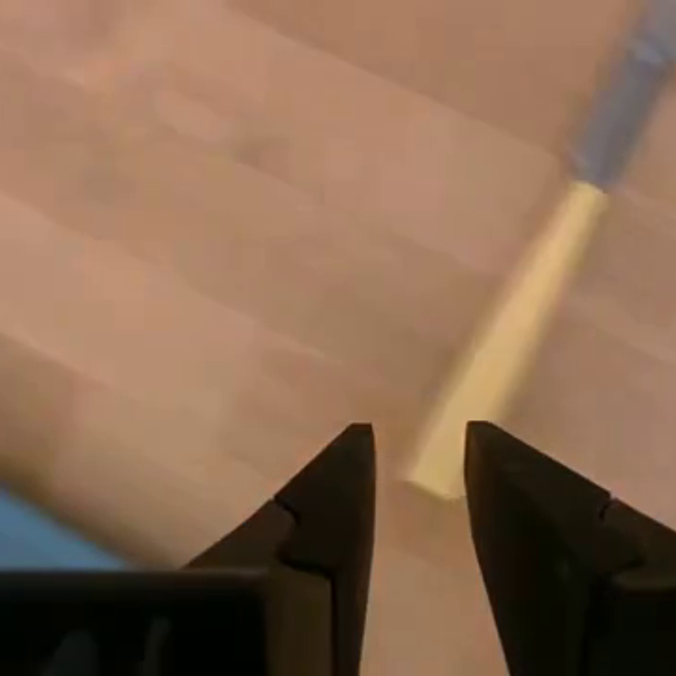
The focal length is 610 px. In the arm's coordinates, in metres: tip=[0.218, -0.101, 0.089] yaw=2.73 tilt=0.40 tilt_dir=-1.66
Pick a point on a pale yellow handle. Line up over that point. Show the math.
Pale yellow handle: pixel (517, 329)
Going straight down, the gripper lands at: (428, 401)
Error right in the image ~ 0.030 m
Error up in the image ~ 0.025 m
Image right, in the arm's axes = (cos(yaw), sin(yaw)) = (cos(2.73), sin(2.73)) = (-0.916, 0.400)
Image up, in the arm's axes = (-sin(yaw), cos(yaw)) = (-0.400, -0.916)
Move = error right * image right + error up * image up = 0.030 * (-0.916, 0.400) + 0.025 * (-0.400, -0.916) = (-0.037, -0.011) m
Goal = tip + move = (0.218, -0.101) + (-0.037, -0.011) = (0.181, -0.112) m
Distance to move = sqrt((-0.037)**2 + (-0.011)**2) = 0.039 m
Lined up already (within 0.02 m)? 0.039 >= 0.02, so no
